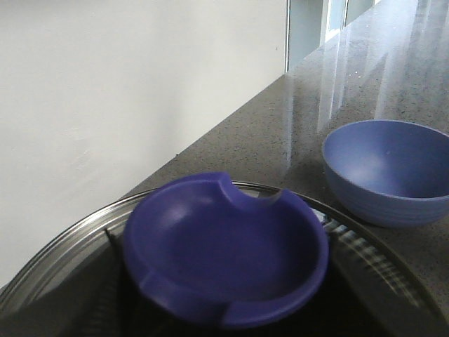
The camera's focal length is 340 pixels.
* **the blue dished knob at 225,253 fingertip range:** 0.012 metres
